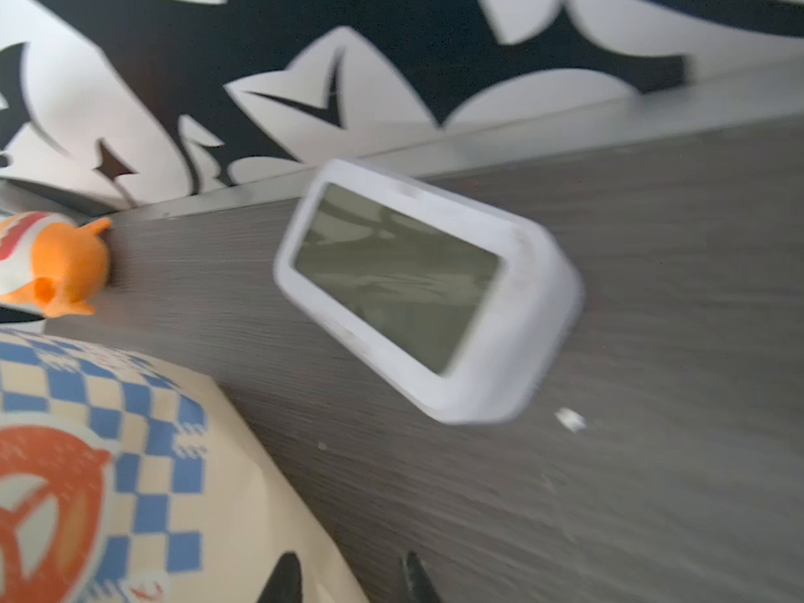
> If a sensor reports each object's distance from the lens in meters, which reading would be higher, the small white digital clock at 437,283 or the toy at 44,259?
1) the toy
2) the small white digital clock
1)
> If the small white digital clock at 437,283 were moved to exactly where the toy at 44,259 is, would it look bigger in the photo?
1) no
2) yes
1)
> If an outpainting tool extended the scene outward past the toy at 44,259, away from the small white digital clock at 437,283, which border would grow, left or right?
1) left
2) right
1)
> If you cut out the small white digital clock at 437,283 and the toy at 44,259 and pasted them in a row keeping their left-to-right order, which would be leftmost, the toy at 44,259 or the small white digital clock at 437,283?
1) the small white digital clock
2) the toy
2)
